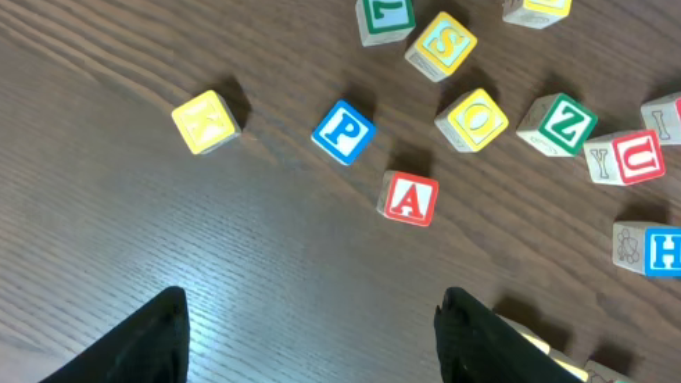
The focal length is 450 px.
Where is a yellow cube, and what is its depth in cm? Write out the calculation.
Pixel: (437, 54)
Opposite edges: (422, 71), (460, 25)
Size in pixels = sqrt((460 - 422)^2 + (71 - 25)^2) = 60 px
Physical size ≈ 3.6 cm
Distance from the camera = focal length * physical size / size in pixels = 450 * 3.6 / 60 = 27.0 cm
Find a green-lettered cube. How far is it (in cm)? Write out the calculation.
Pixel: (558, 124)
Opposite edges: (530, 108), (582, 142)
Size in pixels = sqrt((582 - 530)^2 + (142 - 108)^2) = 62 px
Physical size ≈ 3.8 cm
Distance from the camera = focal length * physical size / size in pixels = 450 * 3.8 / 62 = 27.6 cm
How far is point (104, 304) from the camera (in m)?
0.305
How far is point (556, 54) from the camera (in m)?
0.311
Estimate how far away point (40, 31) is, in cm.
30.4
